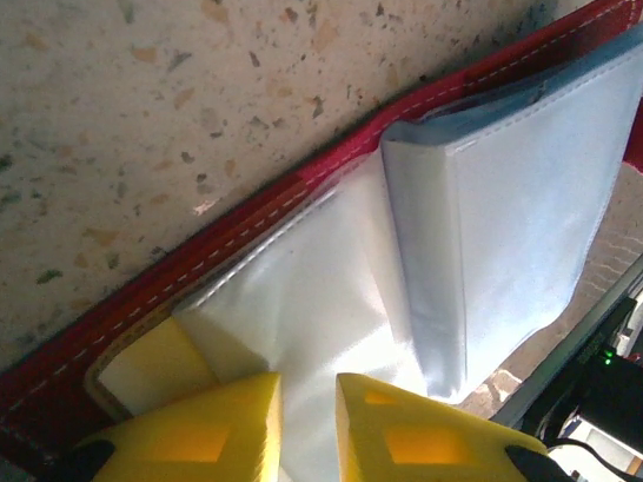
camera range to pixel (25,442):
0.064 m
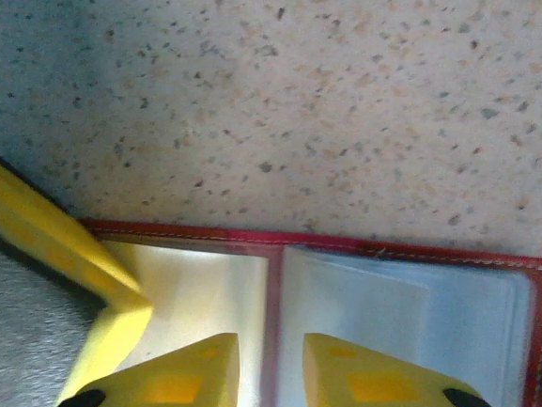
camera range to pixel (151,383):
0.069 m
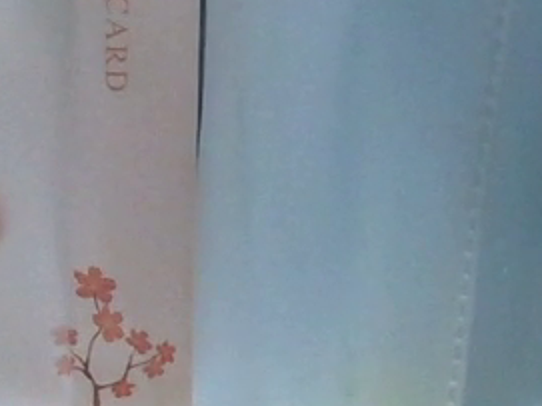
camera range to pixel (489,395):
0.105 m
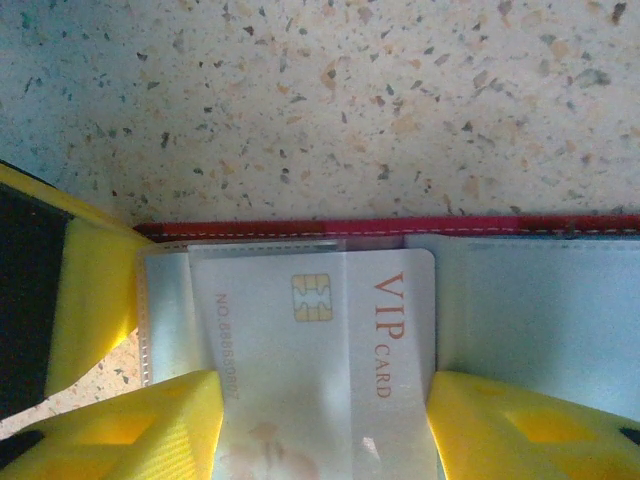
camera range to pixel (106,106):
0.107 m
